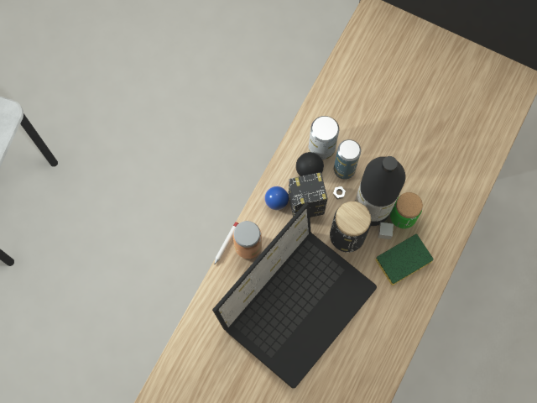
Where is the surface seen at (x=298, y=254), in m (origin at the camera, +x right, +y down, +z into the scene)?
(0.069, 0.124, 1.906)

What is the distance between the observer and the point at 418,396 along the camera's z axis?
2.664m

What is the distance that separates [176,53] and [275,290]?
1.430m

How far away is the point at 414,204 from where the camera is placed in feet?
6.086

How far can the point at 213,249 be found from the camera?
2.813m

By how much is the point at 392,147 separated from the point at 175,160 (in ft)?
3.639

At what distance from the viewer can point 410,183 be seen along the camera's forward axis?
6.470 feet

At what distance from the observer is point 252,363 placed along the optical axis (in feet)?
6.049

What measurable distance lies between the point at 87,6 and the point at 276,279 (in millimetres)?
1675

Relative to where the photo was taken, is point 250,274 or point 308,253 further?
point 308,253

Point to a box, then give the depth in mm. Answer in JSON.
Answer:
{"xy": [308, 194], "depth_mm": 1833}

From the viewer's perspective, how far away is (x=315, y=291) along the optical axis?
1.880 m

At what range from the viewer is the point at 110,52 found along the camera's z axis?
3042mm

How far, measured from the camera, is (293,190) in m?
1.836

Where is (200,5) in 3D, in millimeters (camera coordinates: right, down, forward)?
(-256, -742, 3101)

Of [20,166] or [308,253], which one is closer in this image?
[308,253]

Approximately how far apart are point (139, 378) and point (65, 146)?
86.9 centimetres
